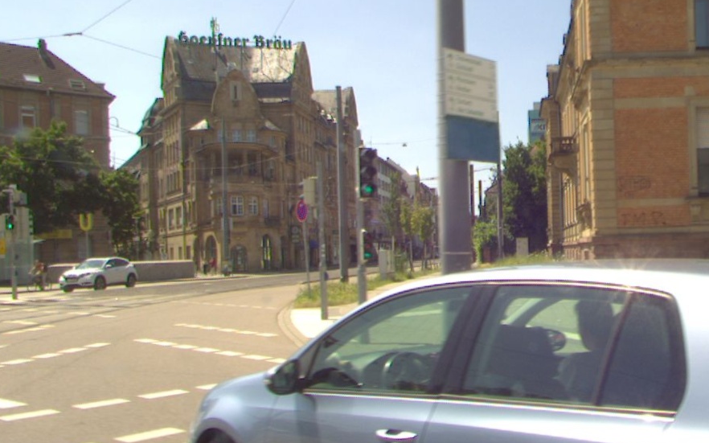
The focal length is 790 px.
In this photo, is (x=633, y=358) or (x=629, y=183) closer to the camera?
(x=633, y=358)

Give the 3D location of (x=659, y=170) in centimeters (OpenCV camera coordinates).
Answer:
(914, -149, 2254)

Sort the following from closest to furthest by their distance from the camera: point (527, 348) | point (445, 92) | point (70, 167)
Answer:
1. point (527, 348)
2. point (445, 92)
3. point (70, 167)

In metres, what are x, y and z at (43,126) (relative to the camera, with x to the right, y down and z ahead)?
(-25.75, -7.71, 74.39)

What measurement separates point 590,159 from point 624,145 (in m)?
1.75

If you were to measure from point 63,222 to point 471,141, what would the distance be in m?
62.9

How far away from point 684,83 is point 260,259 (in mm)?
63700

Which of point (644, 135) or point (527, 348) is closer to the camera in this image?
point (527, 348)

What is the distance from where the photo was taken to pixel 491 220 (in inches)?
2858

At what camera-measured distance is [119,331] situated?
1693 cm

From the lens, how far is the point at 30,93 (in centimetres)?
7397

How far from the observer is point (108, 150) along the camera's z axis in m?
76.9

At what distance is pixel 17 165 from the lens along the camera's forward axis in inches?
2473

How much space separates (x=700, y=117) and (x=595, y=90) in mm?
3338

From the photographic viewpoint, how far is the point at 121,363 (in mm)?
12145

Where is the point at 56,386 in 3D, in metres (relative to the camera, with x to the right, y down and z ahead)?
(-3.40, 1.88, 10.09)

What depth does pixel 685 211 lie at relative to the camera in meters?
22.3

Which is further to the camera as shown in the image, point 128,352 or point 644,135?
point 644,135

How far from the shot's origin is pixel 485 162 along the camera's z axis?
9.63m

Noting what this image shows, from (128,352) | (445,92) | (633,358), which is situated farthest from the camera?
(128,352)

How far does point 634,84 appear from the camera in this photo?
22.8 metres

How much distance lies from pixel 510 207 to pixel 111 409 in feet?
202

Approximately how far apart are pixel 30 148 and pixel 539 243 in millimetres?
39693
